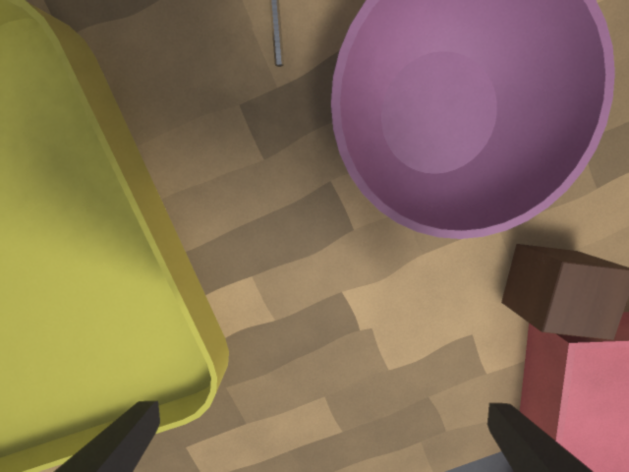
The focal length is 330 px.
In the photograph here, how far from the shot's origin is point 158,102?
140 millimetres

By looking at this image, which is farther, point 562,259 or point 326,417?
point 326,417

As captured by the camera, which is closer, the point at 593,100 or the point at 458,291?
the point at 593,100

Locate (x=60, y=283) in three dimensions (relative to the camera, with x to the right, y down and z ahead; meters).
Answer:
(-0.119, 0.022, 0.154)

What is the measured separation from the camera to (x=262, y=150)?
5.69 inches

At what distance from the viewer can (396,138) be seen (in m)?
0.140

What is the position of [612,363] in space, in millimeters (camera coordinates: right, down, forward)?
(149, 64, 164)

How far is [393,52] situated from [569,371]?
15.1 cm

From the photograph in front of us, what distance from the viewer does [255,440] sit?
0.176 metres

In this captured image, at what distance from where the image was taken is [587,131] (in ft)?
0.373

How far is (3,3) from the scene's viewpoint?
0.118m

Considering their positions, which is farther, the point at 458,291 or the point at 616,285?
the point at 458,291

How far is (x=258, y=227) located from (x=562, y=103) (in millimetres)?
130

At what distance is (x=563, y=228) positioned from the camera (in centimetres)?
15.2

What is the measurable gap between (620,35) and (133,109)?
206 mm

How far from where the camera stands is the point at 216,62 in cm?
13.7

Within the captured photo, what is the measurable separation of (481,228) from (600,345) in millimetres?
79
